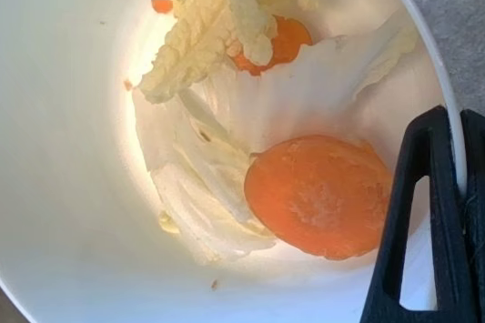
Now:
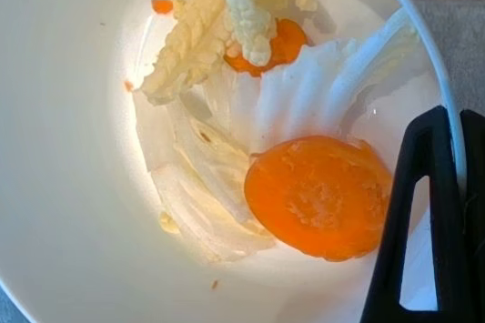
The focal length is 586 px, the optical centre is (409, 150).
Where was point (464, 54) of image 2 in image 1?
out of view
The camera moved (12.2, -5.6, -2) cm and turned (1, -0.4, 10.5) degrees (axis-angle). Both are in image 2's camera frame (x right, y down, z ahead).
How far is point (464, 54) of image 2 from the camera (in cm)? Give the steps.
In image 1: out of view, so can't triangulate
Depth ≈ 75.0 cm
